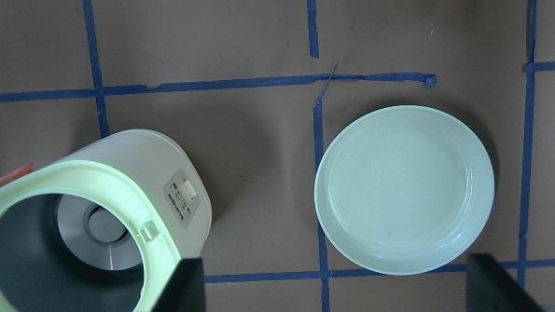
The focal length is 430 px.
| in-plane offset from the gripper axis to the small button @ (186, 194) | 12 centimeters to the left and 5 centimeters down |
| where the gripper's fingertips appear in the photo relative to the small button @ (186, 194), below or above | below |
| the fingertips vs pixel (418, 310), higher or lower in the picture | higher |
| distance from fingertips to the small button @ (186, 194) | 29 centimeters |
